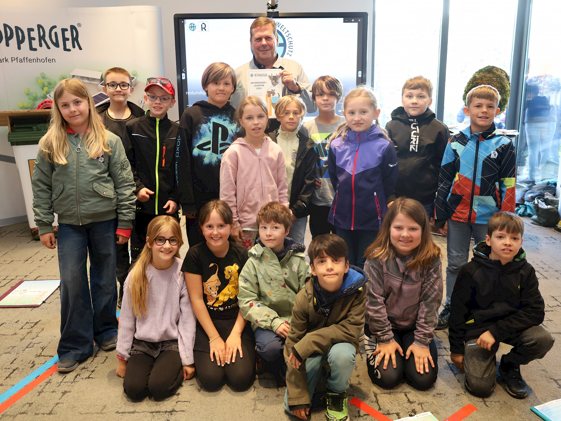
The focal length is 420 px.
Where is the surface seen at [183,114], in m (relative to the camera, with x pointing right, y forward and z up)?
(-0.52, 2.21, 0.51)

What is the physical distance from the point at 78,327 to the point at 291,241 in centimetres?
106

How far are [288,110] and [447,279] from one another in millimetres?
1245

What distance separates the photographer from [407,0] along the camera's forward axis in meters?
5.20

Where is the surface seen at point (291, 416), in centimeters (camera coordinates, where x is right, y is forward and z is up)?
(4, 160, -78)

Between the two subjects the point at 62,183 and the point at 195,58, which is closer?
the point at 62,183

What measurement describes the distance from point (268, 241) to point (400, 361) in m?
0.75

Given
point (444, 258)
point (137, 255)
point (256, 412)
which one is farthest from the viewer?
point (444, 258)

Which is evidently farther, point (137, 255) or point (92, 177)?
point (137, 255)

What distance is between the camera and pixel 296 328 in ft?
5.32

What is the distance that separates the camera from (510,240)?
173 cm

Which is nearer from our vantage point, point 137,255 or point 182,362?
point 182,362

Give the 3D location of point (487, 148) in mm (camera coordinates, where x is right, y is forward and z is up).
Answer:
(1022, 2102, 309)

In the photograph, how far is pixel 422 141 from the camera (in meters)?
2.39

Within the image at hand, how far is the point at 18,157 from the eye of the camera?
3.79 meters

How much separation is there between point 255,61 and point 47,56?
252cm

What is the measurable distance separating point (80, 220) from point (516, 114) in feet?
18.1

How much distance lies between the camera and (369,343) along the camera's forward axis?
184 centimetres

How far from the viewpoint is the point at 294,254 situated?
183 cm

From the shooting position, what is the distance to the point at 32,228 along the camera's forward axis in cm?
392

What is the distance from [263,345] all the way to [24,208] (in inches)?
159

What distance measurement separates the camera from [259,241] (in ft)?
6.23

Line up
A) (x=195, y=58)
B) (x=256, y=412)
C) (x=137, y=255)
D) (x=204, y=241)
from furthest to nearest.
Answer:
(x=195, y=58)
(x=137, y=255)
(x=204, y=241)
(x=256, y=412)
